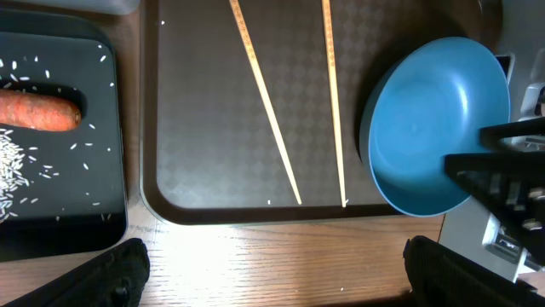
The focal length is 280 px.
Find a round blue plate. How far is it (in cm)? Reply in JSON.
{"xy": [444, 92], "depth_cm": 34.9}
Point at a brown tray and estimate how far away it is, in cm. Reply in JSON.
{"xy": [215, 176], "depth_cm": 28.9}
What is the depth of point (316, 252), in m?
0.355
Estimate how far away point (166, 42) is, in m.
0.247
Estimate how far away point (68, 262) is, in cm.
26.8
